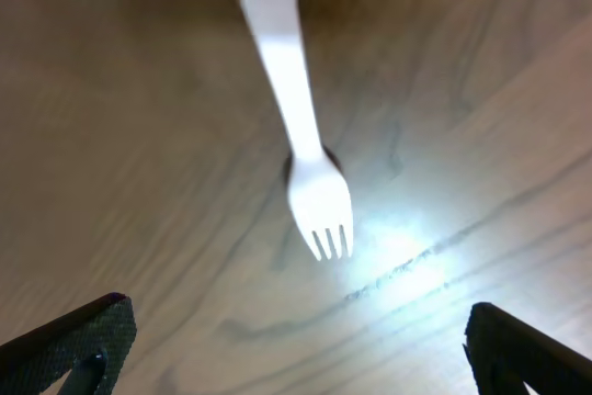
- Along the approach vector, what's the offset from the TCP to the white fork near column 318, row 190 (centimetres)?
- 7.1 centimetres
